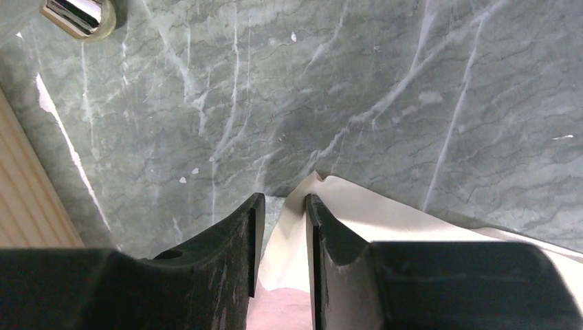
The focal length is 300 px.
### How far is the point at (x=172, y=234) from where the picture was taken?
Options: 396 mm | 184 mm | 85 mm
184 mm

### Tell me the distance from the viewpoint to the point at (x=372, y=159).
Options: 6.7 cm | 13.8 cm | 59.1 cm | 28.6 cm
13.8 cm

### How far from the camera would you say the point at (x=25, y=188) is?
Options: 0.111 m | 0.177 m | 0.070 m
0.177 m

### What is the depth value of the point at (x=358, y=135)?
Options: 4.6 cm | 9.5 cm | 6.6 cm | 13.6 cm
13.6 cm

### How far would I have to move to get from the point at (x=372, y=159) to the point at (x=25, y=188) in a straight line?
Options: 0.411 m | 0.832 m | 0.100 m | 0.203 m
0.203 m

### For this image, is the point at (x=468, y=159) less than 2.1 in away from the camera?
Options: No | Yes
No

